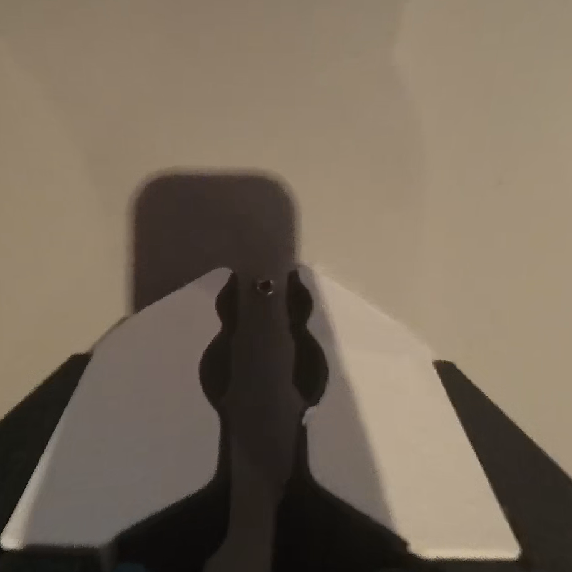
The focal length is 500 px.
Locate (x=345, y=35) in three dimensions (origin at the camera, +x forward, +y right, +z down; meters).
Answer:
(0.166, 0.018, -0.078)

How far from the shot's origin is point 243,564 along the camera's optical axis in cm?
13.2

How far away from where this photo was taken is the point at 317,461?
0.240 feet

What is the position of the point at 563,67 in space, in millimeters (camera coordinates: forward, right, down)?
(170, 88, -69)

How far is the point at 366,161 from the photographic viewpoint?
6.23 inches

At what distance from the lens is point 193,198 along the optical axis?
0.151 m

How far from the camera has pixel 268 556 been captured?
133 millimetres

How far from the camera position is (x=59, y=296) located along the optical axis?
142 millimetres

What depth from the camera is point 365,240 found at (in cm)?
15.3

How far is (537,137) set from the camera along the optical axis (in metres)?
0.165

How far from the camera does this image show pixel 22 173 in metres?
0.148
